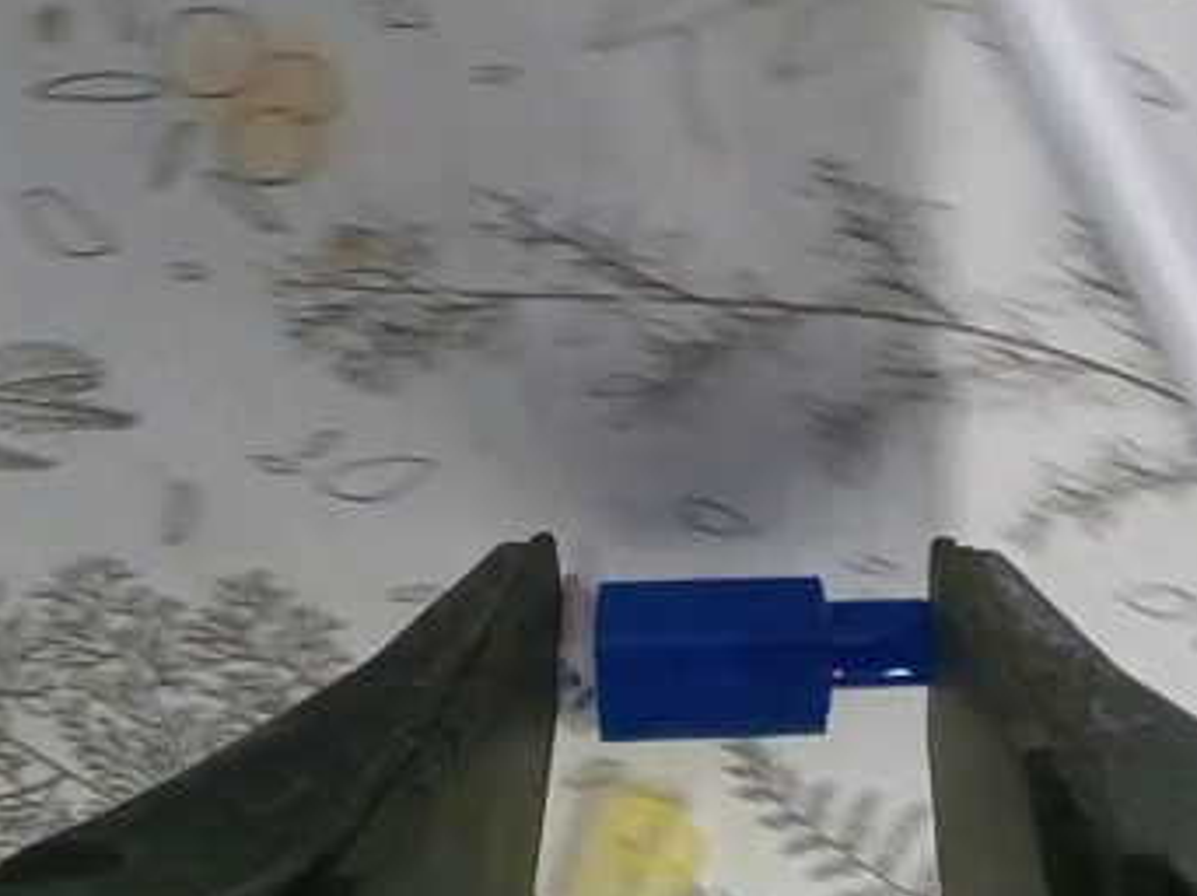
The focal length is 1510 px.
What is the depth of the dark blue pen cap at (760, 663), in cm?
14.4
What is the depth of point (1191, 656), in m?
0.17
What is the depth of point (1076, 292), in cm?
15.6
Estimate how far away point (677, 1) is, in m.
0.14
